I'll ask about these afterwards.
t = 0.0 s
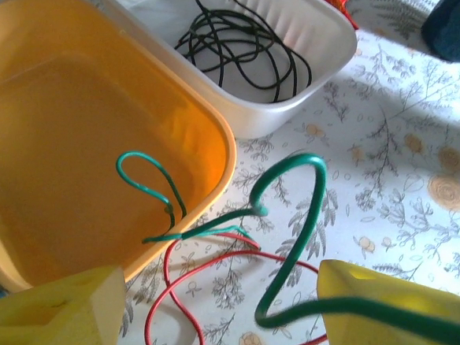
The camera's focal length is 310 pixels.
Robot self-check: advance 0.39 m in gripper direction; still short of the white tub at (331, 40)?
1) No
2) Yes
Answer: 1
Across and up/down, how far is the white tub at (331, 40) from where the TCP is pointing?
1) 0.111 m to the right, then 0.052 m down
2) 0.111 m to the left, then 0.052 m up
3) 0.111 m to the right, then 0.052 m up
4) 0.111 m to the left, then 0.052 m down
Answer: 3
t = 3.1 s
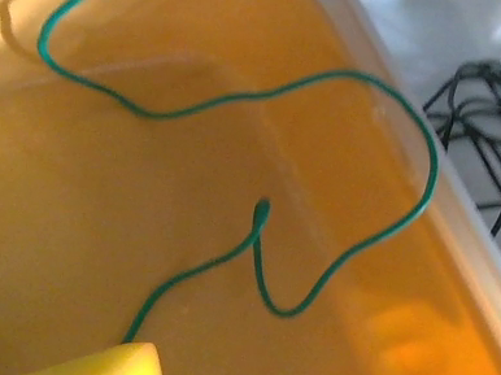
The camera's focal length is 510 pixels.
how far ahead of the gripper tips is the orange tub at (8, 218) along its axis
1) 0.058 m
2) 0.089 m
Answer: 2
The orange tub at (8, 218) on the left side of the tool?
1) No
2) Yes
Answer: 2
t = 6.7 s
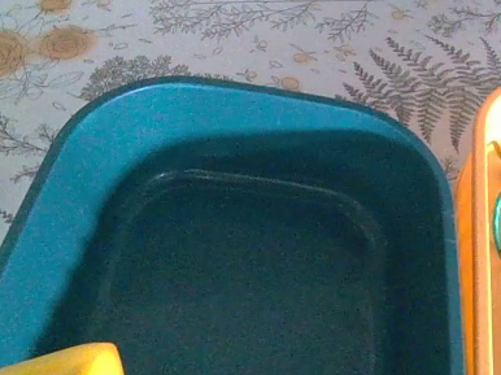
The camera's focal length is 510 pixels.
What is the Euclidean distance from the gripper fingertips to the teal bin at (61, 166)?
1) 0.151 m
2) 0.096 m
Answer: 1
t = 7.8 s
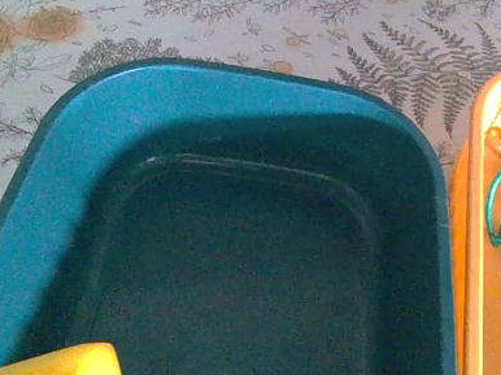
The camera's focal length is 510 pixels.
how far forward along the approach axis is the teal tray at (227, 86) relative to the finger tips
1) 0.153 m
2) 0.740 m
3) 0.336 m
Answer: 1
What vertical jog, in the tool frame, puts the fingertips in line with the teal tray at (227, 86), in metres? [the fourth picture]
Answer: 0.011 m up
